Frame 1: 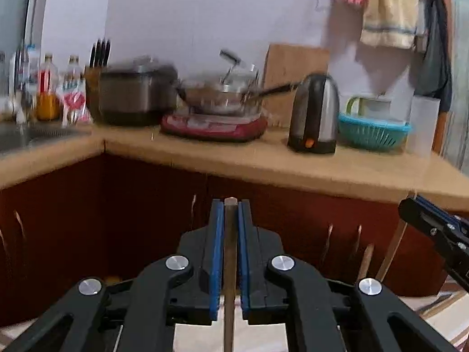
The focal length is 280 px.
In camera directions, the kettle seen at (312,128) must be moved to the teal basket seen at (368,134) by 0.220 metres right, 0.015 metres down and 0.086 metres forward.
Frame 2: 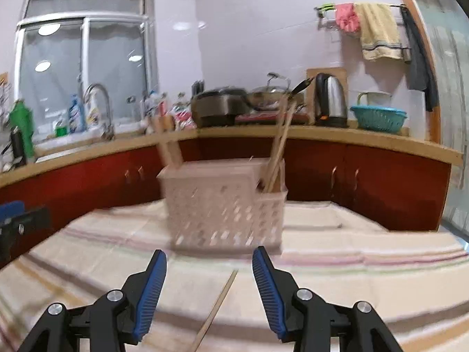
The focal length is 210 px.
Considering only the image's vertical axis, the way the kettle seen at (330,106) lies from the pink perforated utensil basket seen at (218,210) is up.
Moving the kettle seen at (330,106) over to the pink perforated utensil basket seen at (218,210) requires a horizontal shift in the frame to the left.
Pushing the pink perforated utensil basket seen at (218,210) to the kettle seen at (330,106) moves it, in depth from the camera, farther
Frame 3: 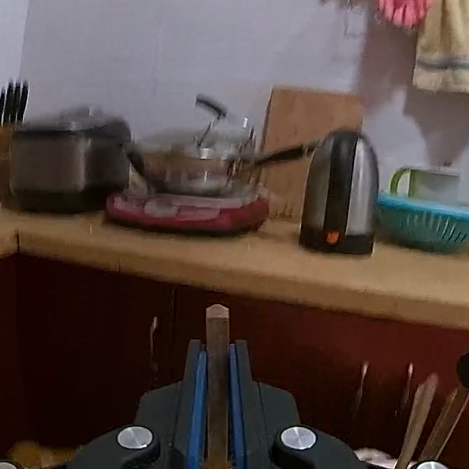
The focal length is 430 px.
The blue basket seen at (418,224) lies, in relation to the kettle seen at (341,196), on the right side of it in the image.
